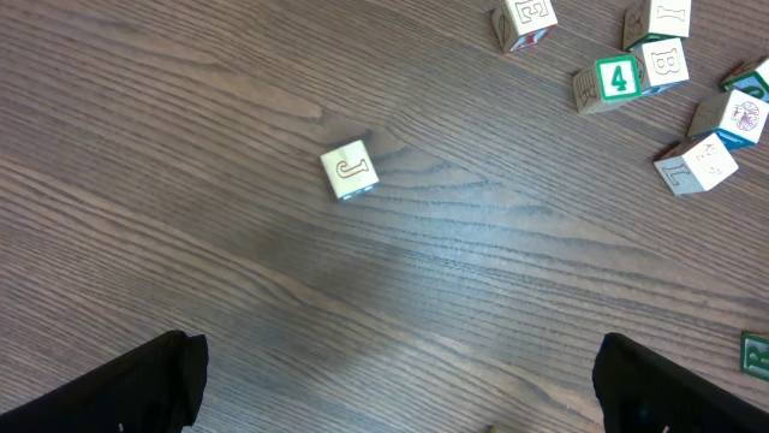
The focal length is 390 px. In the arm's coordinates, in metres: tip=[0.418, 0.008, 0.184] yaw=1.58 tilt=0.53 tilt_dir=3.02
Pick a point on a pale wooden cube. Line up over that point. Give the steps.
Pale wooden cube: pixel (349, 166)
Going straight down, the gripper lands at: (365, 280)
Gap right in the picture ~ -0.012 m
Gap up in the picture ~ 0.077 m
Picture right, in the arm's axes = (cos(yaw), sin(yaw)) = (cos(1.58), sin(1.58)) = (-0.009, 1.000)
Picture up, in the arm's axes = (-sin(yaw), cos(yaw)) = (-1.000, -0.009)
Move = gap right * picture right + gap up * picture up = -0.012 * (-0.009, 1.000) + 0.077 * (-1.000, -0.009) = (-0.077, -0.013) m
Target = tip + move = (0.418, 0.008) + (-0.077, -0.013) = (0.341, -0.005) m
Length of the move = sqrt((-0.077)**2 + (-0.013)**2) = 0.078 m
Lined up before moving (within 0.02 m)? 0.078 >= 0.02, so no
